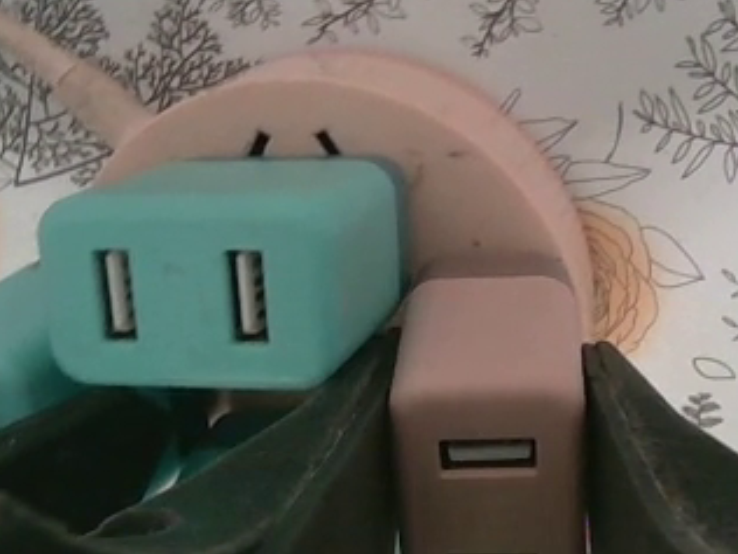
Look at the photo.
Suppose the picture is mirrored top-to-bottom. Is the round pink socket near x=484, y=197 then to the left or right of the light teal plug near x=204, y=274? right
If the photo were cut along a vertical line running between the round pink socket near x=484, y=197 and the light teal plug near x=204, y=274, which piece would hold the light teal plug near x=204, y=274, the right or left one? left
